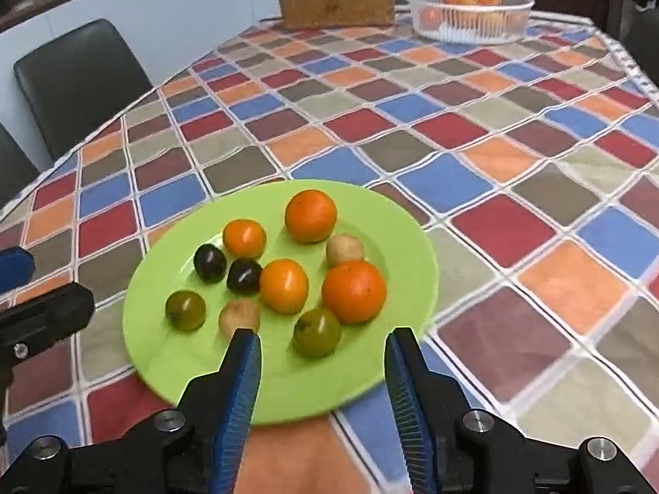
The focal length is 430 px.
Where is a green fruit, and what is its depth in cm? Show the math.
Pixel: (318, 330)
Endpoints: (316, 308), (316, 358)
Apparent span = 358 - 308 = 50 px
Real span ≈ 2.9 cm
Distance from the camera = focal length * real span / apparent span = 430 * 2.9 / 50 = 24.9 cm
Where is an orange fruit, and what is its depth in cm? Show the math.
Pixel: (352, 292)
Endpoints: (332, 269), (377, 313)
Apparent span = sqrt((377 - 332)^2 + (313 - 269)^2) = 63 px
Real span ≈ 3.8 cm
Distance from the camera = focal length * real span / apparent span = 430 * 3.8 / 63 = 25.9 cm
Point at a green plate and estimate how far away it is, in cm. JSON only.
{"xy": [299, 387], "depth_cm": 22.5}
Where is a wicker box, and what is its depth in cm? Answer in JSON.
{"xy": [352, 1], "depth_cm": 84.4}
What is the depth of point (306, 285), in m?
0.28
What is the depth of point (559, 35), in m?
0.74
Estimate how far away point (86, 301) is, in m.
0.14
